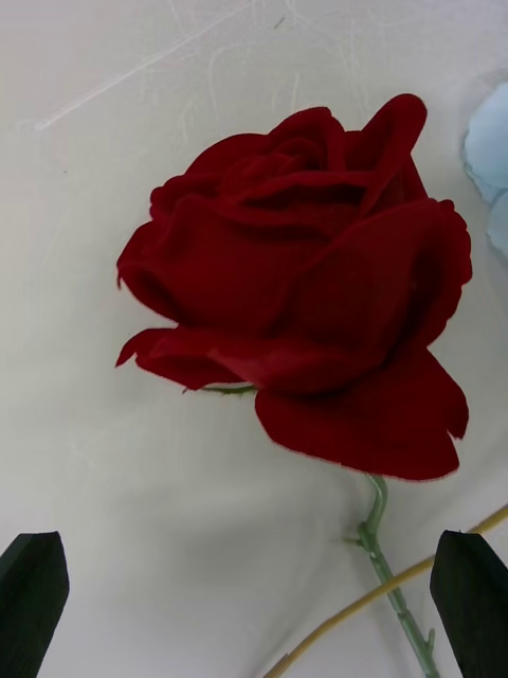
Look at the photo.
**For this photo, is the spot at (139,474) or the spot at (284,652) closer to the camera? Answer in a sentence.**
In the depth comparison of the spot at (139,474) and the spot at (284,652), the closer one is the spot at (139,474).

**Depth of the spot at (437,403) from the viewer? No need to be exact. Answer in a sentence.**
In camera coordinates, the spot at (437,403) has a depth of 10 centimeters.

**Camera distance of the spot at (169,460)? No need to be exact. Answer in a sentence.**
The depth at the spot at (169,460) is 15 centimeters.

